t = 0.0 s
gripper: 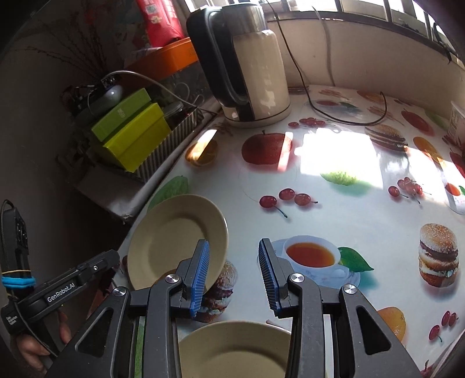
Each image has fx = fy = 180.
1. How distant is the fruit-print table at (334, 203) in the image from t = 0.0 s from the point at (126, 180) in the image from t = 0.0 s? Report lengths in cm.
around 40.5 centimetres
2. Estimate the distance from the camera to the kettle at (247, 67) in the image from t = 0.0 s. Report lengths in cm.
around 22.3 centimetres
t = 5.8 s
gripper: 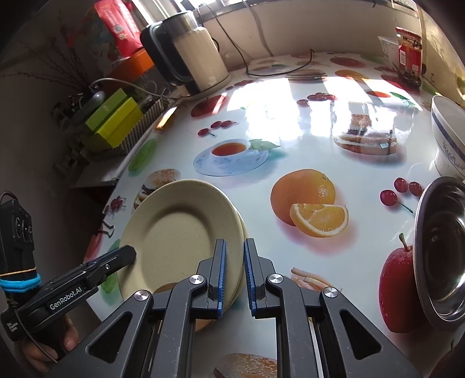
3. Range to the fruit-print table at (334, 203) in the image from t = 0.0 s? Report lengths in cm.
around 18.2 centimetres
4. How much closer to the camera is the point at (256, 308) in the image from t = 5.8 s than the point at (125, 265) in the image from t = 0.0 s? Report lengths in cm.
15.8 centimetres
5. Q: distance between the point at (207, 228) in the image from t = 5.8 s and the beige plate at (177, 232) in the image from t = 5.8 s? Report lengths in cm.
around 3.2 centimetres
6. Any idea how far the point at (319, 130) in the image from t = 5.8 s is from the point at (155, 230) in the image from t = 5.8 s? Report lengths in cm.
around 22.4 centimetres
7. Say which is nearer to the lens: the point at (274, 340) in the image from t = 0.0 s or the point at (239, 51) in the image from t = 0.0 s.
the point at (274, 340) in the image from t = 0.0 s
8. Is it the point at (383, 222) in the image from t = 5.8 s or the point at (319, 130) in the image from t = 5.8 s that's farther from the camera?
the point at (319, 130) in the image from t = 5.8 s
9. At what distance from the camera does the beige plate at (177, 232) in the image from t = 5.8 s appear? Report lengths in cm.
around 15.7 centimetres
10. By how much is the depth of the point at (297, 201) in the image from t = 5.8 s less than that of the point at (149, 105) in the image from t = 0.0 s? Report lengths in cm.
16.8 centimetres
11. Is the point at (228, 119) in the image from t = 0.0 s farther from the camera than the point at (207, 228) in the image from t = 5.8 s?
yes
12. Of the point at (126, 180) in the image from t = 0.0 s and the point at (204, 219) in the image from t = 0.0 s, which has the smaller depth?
the point at (204, 219) in the image from t = 0.0 s
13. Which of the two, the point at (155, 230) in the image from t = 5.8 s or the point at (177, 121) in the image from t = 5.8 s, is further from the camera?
the point at (177, 121) in the image from t = 5.8 s
